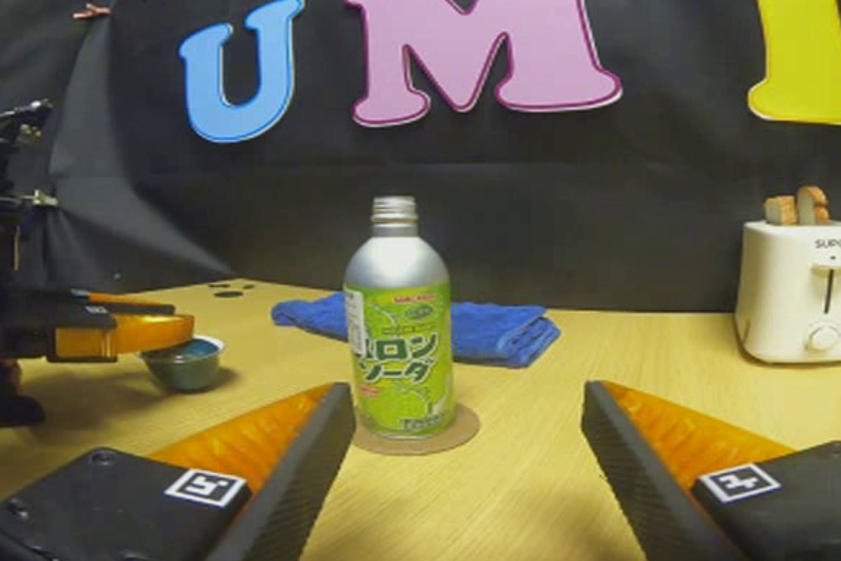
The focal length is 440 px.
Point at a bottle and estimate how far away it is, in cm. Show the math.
Location: (398, 328)
Edges: (345, 320), (450, 315)
Span in the image = √((450 − 345)² + (320 − 315)²) = 105 px
Real span ≈ 6.0 cm
Distance = focal length × real span / span in the image = 440 × 6.0 / 105 = 25.1 cm
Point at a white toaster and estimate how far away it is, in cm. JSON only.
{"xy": [814, 289], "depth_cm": 26.9}
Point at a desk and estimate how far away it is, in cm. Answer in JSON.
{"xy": [489, 545], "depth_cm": 14.5}
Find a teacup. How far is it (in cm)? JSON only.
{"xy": [183, 364], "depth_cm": 27.0}
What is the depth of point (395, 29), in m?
0.502
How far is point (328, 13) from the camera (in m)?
0.527
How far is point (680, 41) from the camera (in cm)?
39.5
